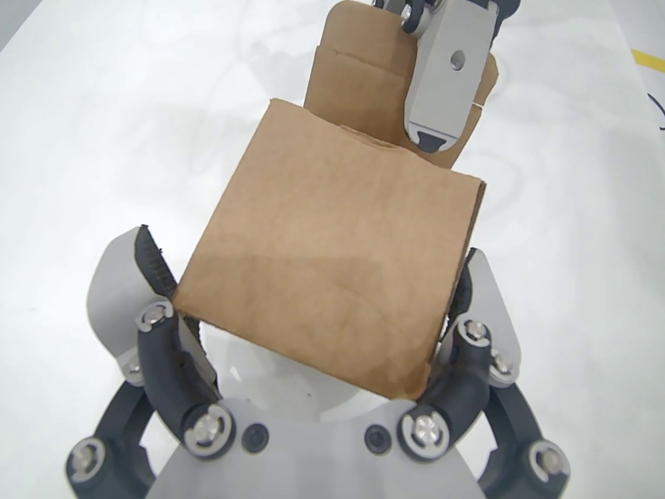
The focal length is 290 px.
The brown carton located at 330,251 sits 0.09 m from the camera.
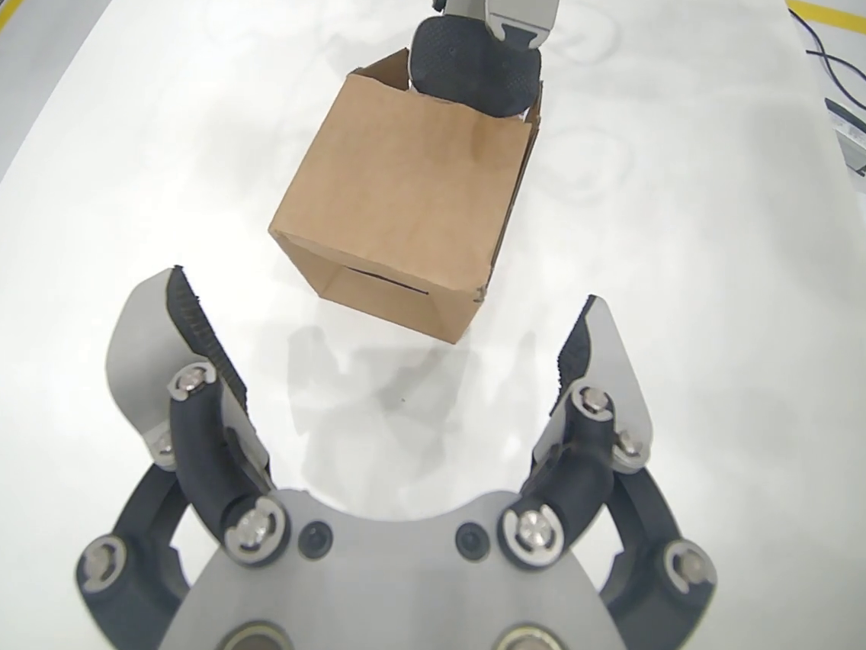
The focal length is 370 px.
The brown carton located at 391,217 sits 0.13 m from the camera.
